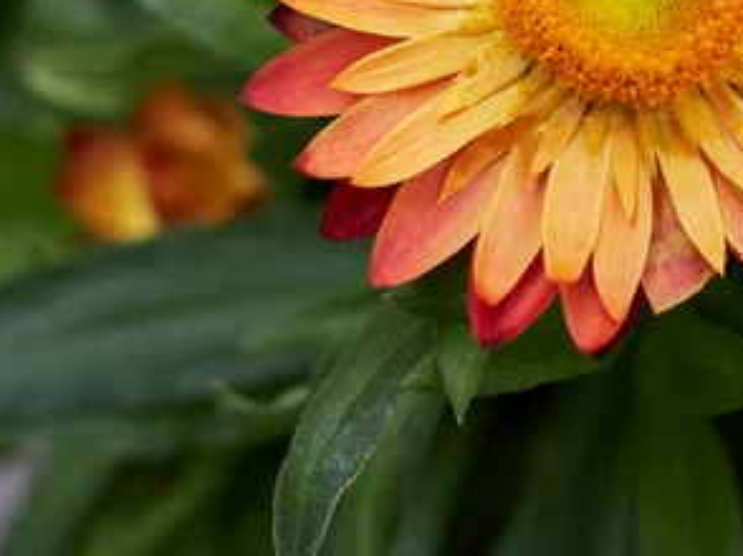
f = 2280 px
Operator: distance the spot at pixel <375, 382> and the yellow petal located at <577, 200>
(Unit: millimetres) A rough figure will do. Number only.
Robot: 22
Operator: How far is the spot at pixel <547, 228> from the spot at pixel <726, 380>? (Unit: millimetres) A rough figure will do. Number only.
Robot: 30
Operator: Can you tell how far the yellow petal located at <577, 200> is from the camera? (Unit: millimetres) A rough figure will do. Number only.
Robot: 164
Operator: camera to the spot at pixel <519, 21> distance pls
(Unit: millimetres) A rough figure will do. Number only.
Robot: 169
